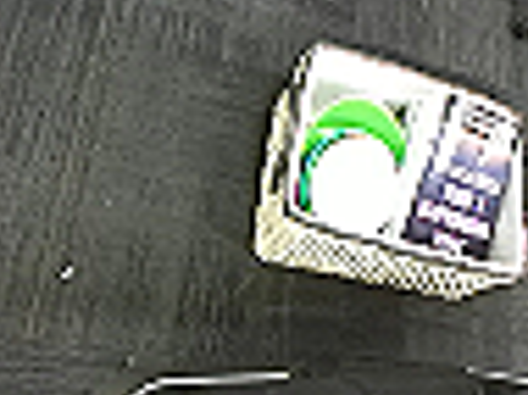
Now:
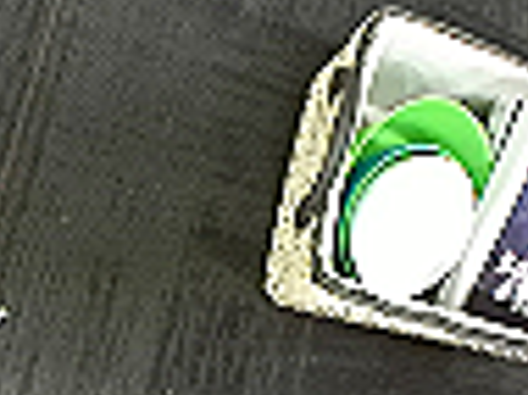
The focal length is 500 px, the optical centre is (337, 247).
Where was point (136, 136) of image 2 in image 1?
[154, 148]
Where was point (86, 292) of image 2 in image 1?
[126, 257]
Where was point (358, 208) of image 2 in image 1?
[313, 174]
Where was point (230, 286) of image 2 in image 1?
[228, 250]
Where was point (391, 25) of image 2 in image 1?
[325, 56]
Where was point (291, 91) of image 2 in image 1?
[261, 111]
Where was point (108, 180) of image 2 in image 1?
[137, 179]
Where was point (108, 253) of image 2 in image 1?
[140, 229]
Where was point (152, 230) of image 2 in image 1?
[170, 212]
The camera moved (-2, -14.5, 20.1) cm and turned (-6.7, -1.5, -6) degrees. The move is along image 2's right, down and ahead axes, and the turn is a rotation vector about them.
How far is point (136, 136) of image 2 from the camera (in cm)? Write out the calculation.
In image 1: (154, 148)
Lens distortion: small
Without the rotation = (154, 148) rotated by (6.7, 1.5, 6) degrees = (178, 68)
Shift in y = 68 − 136 = -68 px
Pixels from centre = 68 − 247 = -179 px
Depth = (focal length × move down − pixels from centre × move ahead) ÷ shift = (500 × (-14.5) − (-179) × 20.1) ÷ (-68) = (-7250 − (-3597.9)) ÷ (-68) = -3652.1 ÷ (-68) = 53.7 cm
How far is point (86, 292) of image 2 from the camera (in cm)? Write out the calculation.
In image 1: (126, 257)
Lens distortion: small
Without the rotation = (126, 257) rotated by (6.7, 1.5, 6) degrees = (143, 177)
Shift in y = 177 − 292 = -115 px
Pixels from centre = 177 − 247 = -70 px
Depth = (focal length × move down − pixels from centre × move ahead) ÷ shift = (500 × (-14.5) − (-70) × 20.1) ÷ (-115) = (-7250 − (-1407)) ÷ (-115) = -5843 ÷ (-115) = 50.8 cm
